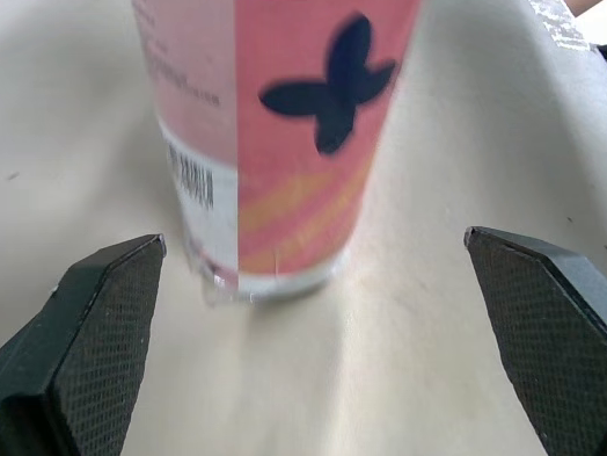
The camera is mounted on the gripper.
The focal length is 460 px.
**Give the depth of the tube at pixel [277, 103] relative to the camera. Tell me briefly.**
Looks like 0.084 meters.

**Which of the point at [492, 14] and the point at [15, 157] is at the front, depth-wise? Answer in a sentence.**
The point at [15, 157] sits closer.

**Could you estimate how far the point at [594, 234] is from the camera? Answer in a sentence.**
It's about 0.172 meters away.

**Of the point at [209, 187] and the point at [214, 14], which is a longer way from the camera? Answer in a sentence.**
The point at [209, 187] is further away.

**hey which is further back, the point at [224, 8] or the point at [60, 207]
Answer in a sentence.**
The point at [60, 207], it's more distant.

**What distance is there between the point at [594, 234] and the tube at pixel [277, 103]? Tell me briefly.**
Looks like 0.146 meters.

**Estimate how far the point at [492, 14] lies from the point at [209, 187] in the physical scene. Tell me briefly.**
Around 0.249 meters.

